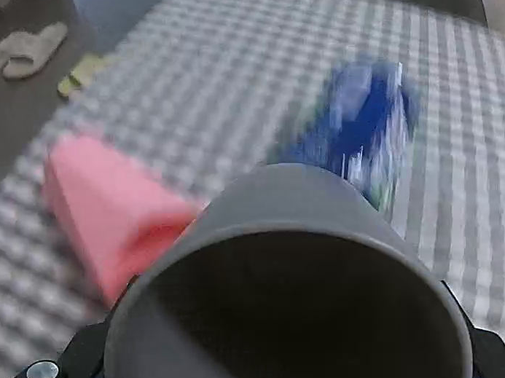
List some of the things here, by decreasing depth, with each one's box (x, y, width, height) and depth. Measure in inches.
gray slipper: [3, 23, 65, 58], 45.0 in
green slipper: [57, 53, 49, 47], 43.9 in
blue snack bag: [275, 61, 141, 155], 9.6 in
pink cup: [44, 135, 156, 170], 7.7 in

